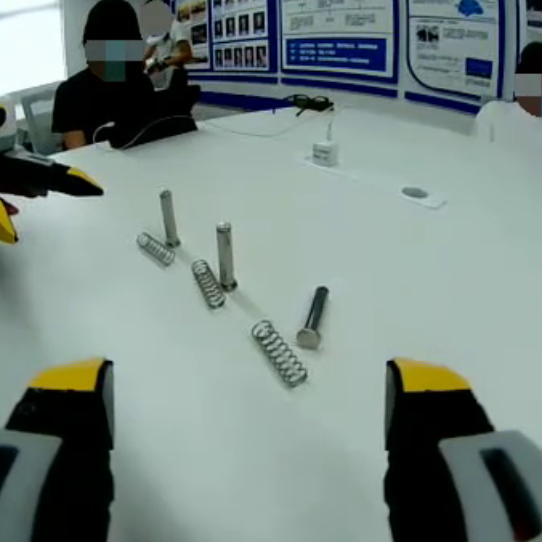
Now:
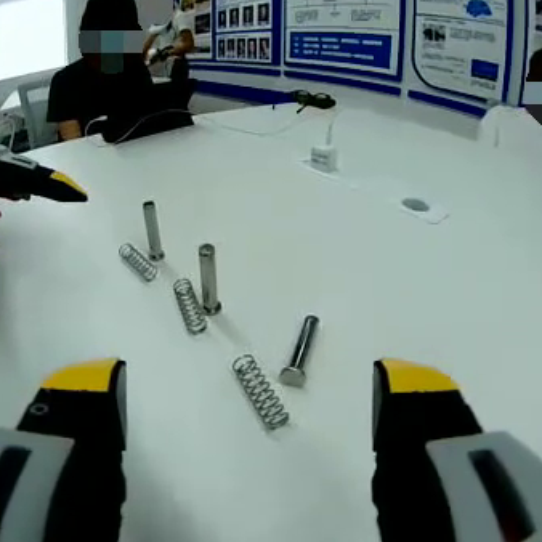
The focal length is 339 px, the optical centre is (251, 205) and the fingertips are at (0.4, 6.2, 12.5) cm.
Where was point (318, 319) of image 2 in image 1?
[328, 290]
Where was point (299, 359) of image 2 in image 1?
[311, 325]
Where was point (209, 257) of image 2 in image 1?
[226, 235]
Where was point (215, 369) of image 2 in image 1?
[234, 337]
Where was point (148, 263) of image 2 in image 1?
[165, 249]
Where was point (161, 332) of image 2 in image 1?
[180, 310]
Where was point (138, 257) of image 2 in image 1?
[155, 244]
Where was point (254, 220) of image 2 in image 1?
[262, 209]
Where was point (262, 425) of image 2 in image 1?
[281, 384]
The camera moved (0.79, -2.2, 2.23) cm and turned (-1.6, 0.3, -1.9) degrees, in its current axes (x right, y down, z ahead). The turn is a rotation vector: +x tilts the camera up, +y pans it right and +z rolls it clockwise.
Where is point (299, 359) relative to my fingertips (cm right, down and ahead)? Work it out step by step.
In image 1: (311, 325)
Lens distortion: too large to triangulate
Depth by eye ≈ 19.7 cm
Right of the camera ≈ 3.0 cm
Down from the camera ≈ 9.8 cm
From the fingertips = (right, down, depth) - fingertips = (3.0, 9.8, 19.7) - (0.4, 6.2, 12.5) = (2.6, 3.6, 7.2) cm
Between the fingers? no
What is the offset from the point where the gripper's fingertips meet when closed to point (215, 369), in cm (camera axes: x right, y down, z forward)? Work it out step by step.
In image 1: (234, 337)
Lens distortion: too large to triangulate
Depth by eye ≈ 20.3 cm
Right of the camera ≈ -2.3 cm
Down from the camera ≈ 10.8 cm
From the fingertips = (right, down, depth) - fingertips = (-2.3, 10.8, 20.3) - (0.4, 6.2, 12.5) = (-2.7, 4.6, 7.8) cm
Between the fingers? no
